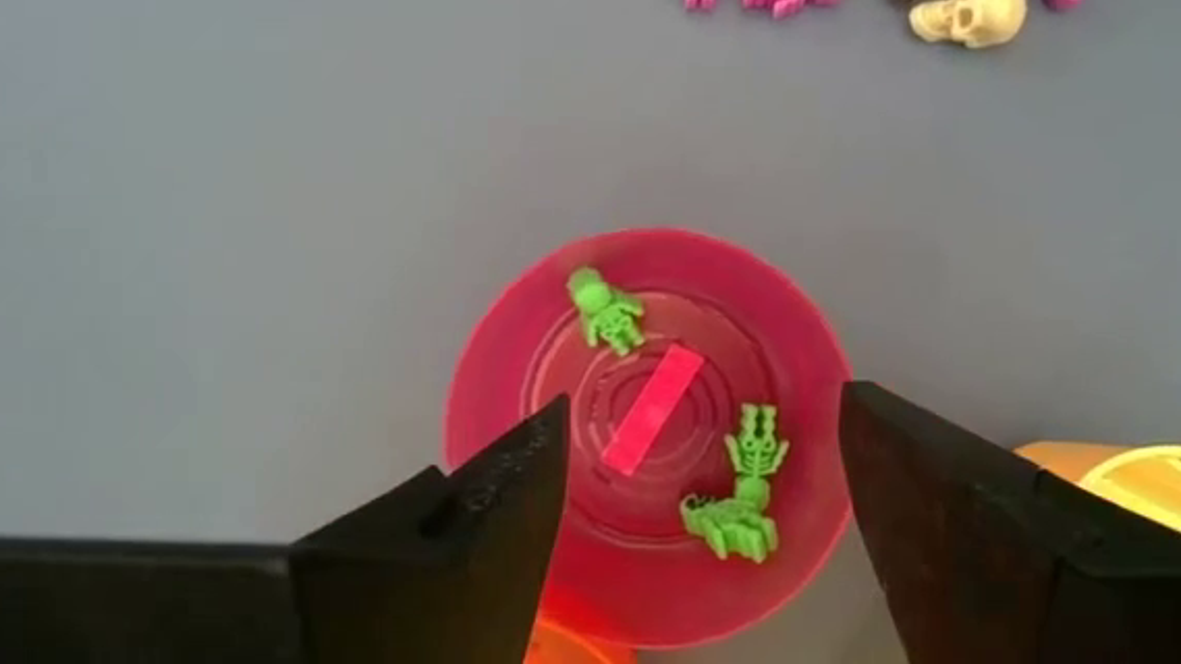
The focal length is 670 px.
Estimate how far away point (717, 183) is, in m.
0.23
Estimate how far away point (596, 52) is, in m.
0.24
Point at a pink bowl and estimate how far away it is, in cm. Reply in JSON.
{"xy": [652, 434], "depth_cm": 22.9}
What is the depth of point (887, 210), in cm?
22.9
